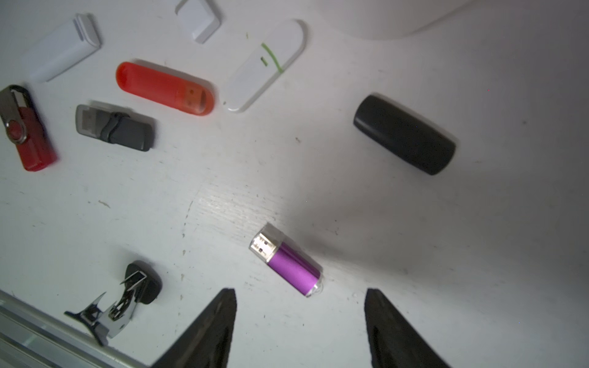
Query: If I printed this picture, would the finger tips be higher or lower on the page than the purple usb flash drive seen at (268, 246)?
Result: The finger tips are lower in the picture.
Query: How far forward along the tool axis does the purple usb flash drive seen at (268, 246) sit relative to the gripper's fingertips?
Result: That'd be 0.039 metres.
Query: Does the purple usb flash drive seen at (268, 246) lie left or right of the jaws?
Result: left
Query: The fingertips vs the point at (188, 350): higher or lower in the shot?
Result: In the shot, the fingertips appear higher than the point at (188, 350).
